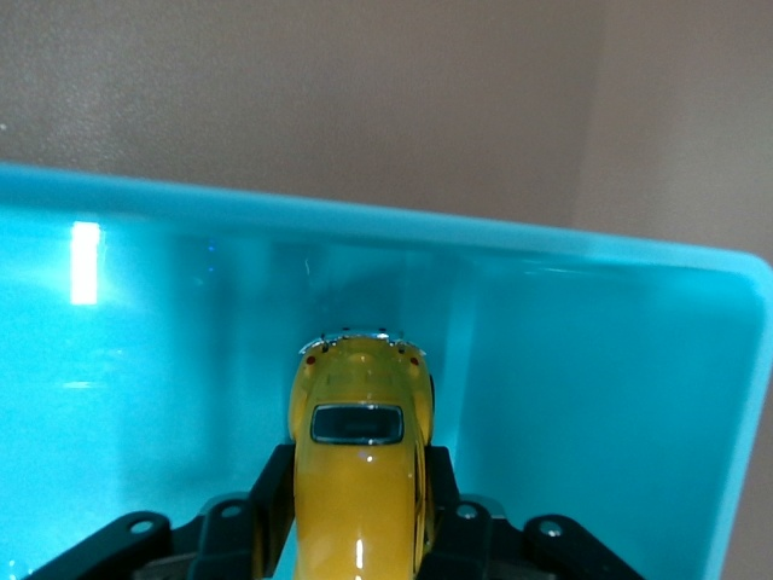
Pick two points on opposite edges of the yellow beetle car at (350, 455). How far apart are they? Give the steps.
Actual span ≈ 3.6 cm
Edges: (296, 455), (424, 455)
Span in the image = 424 - 296 = 128 px
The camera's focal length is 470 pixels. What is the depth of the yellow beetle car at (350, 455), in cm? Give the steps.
Depth = focal length × actual span / span in the image = 470 × 3.6 / 128 = 13.2 cm
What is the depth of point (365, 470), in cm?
12.6
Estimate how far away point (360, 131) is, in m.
0.154
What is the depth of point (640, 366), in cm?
11.3
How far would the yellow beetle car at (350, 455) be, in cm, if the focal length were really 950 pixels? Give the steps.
Depth = focal length × actual span / span in the image = 950 × 3.6 / 128 = 26.7 cm
